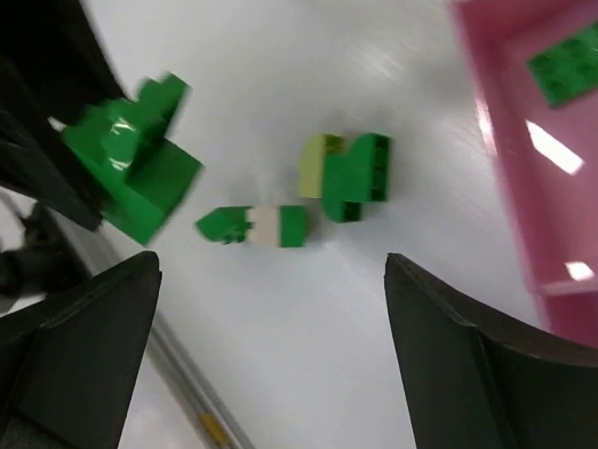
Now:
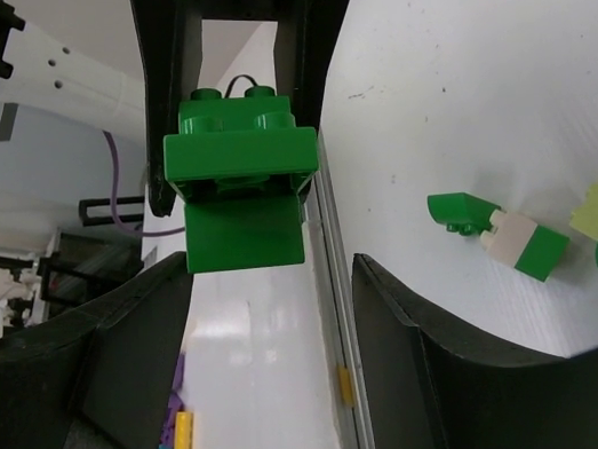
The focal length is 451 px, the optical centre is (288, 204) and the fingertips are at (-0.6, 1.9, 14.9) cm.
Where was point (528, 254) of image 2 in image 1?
[284, 232]
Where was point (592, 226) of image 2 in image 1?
[313, 189]
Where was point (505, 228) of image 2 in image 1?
[259, 220]
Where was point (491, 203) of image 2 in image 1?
[242, 206]
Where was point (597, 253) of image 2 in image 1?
[324, 207]
